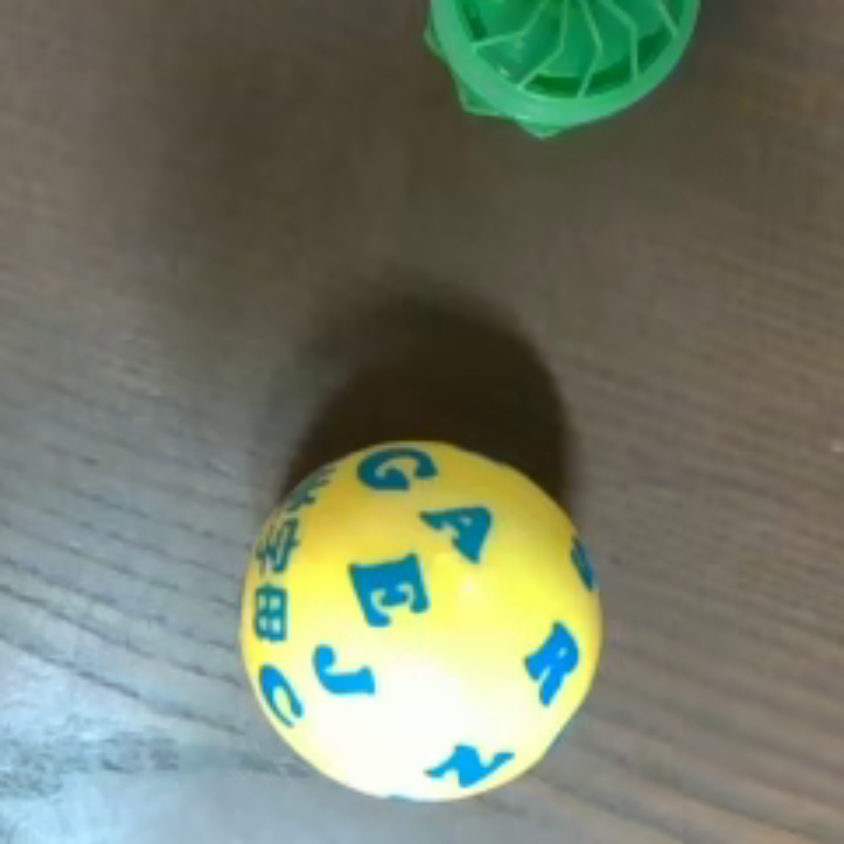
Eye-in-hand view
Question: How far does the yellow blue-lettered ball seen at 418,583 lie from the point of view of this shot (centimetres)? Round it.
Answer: About 18 cm

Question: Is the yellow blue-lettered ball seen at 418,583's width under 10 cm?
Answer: Yes

